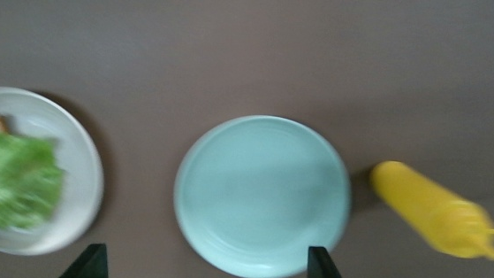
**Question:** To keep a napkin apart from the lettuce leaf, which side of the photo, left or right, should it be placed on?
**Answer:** right

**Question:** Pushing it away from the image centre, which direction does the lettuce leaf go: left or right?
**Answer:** left

